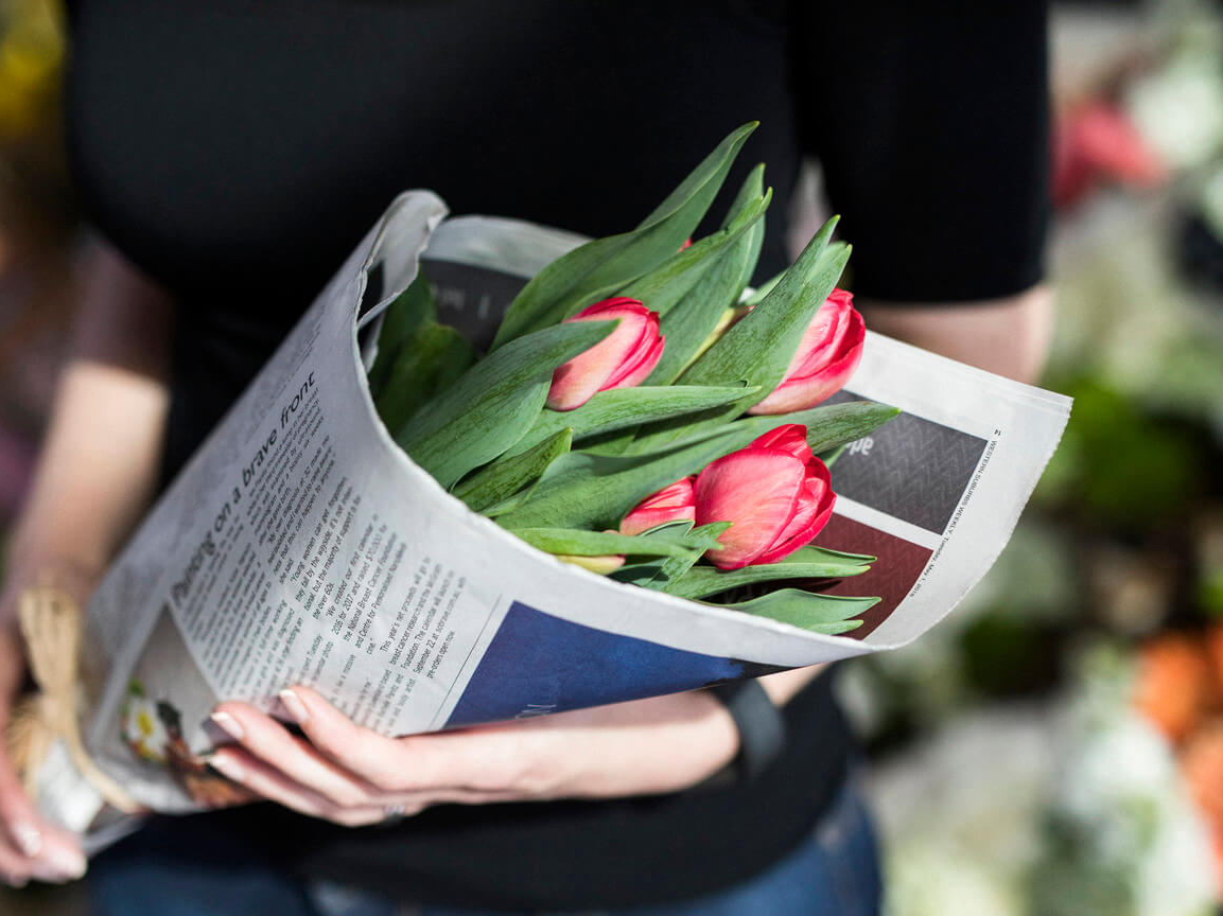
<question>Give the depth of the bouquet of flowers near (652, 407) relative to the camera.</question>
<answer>0.514 metres.</answer>
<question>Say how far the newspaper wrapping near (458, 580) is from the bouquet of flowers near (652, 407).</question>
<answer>0.086 metres.</answer>
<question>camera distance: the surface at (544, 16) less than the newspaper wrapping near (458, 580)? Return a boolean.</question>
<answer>False</answer>
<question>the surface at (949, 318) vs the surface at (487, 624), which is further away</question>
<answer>The surface at (949, 318).</answer>
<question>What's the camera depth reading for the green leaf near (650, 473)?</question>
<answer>0.523 metres.</answer>
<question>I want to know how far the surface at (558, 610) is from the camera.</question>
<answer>0.493 metres.</answer>
